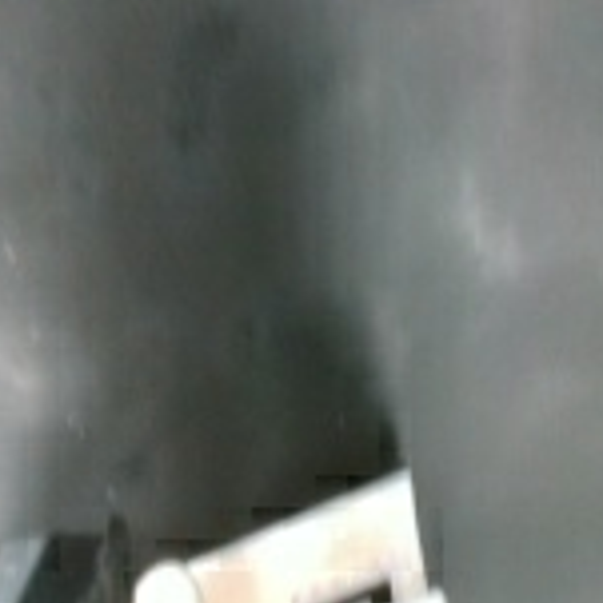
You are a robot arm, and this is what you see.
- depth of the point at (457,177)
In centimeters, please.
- I'd estimate 13.6 cm.
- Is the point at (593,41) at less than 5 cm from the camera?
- No.
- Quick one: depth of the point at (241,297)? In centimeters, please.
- Its depth is about 14.2 cm.
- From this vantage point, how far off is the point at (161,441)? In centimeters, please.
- 15.4 cm from the camera.
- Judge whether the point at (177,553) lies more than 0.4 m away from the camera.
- No.
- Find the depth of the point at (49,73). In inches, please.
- It's 4.8 in away.
